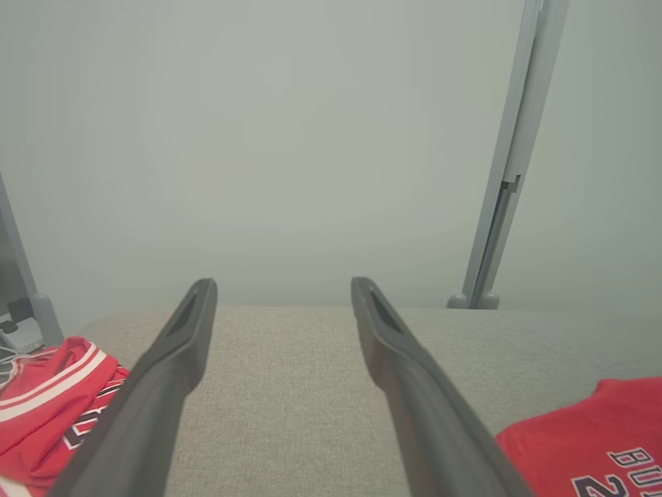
The vector from the jersey seen at (21,429) to the table seen at (284,368) has a length of 21.4 centimeters.
The distance from the camera to the jersey seen at (21,429) is 19.3 centimeters.
The scene depth at the table seen at (284,368) is 33.4 centimeters.
The z-distance from the camera to the spot at pixel (535,236) is 76.1 centimeters.
The distance from the camera to the spot at pixel (61,45) is 51.7 centimeters.
The spot at pixel (89,79) is at a depth of 54.2 centimeters.
Relative to the camera, the spot at pixel (227,89) sits at a depth of 58.7 centimeters.
